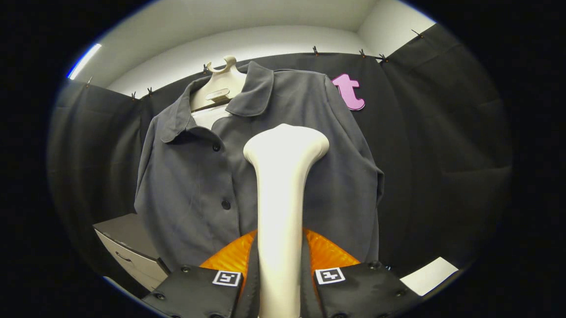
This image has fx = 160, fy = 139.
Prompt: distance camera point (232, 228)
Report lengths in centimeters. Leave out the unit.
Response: 20.1

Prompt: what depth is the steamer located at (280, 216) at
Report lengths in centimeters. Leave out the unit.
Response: 11.0

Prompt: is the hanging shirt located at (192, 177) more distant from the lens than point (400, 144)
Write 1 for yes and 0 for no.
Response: 0

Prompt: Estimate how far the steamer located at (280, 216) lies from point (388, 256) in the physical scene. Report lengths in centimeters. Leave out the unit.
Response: 126.9

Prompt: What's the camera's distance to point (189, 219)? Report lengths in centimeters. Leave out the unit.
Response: 21.1

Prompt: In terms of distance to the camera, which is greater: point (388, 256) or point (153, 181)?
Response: point (388, 256)

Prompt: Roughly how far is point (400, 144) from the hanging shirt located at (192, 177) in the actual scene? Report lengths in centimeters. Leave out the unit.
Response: 104.7

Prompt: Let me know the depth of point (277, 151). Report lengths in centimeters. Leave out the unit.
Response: 14.0

